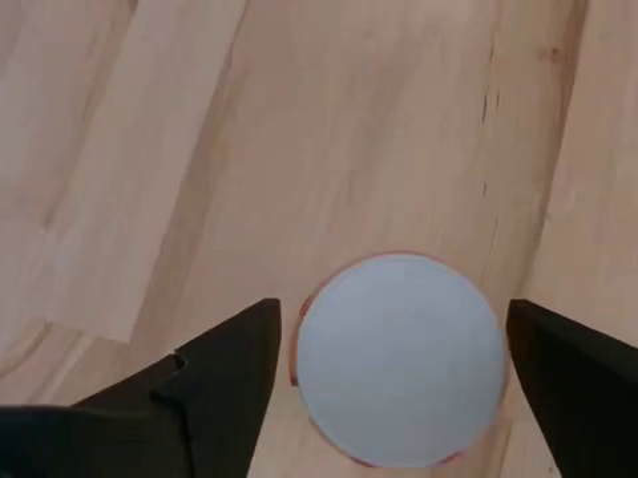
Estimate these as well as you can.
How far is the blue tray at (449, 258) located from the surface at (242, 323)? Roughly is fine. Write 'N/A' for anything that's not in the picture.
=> N/A
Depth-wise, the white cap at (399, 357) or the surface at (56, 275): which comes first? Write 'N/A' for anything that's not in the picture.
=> The white cap at (399, 357).
